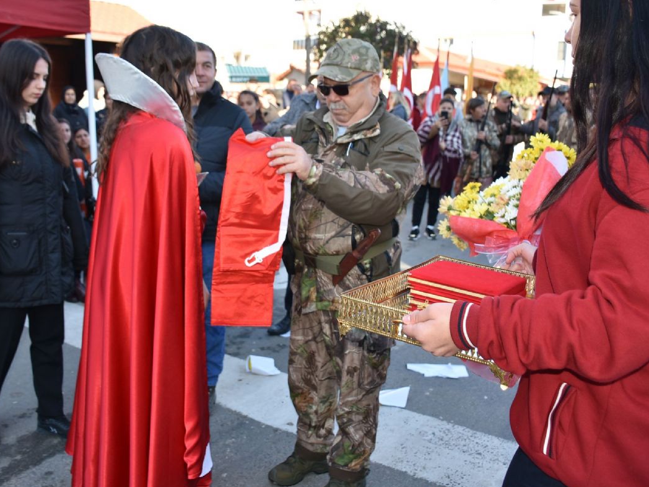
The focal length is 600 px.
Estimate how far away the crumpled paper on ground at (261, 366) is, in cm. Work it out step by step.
Opposite edges: (246, 367), (281, 372)
True span ≈ 26.5 cm
Apparent span = sqrt((281 - 246)^2 + (372 - 367)^2) = 35 px
Depth = focal length * true span / apparent span = 600 * 26.5 / 35 = 454.3 cm
